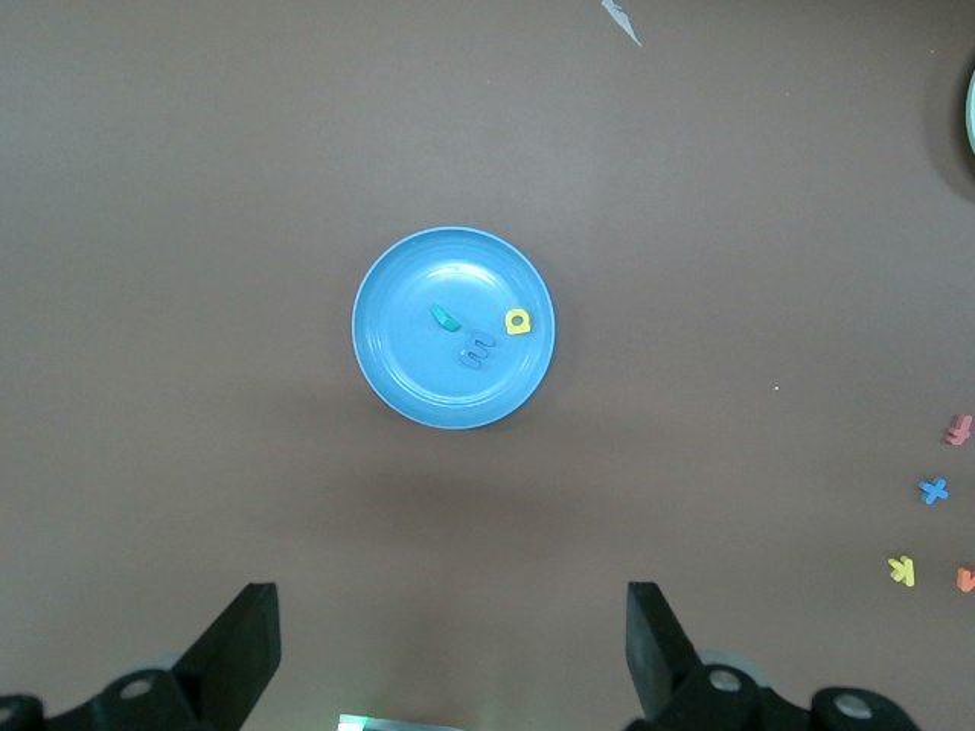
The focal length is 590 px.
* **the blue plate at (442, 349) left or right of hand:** left
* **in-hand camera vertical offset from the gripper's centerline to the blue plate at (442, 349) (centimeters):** up by 4.7
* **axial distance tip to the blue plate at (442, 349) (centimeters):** 43.5
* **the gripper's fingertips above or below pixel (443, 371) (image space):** below
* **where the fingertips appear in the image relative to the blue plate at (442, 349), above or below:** below
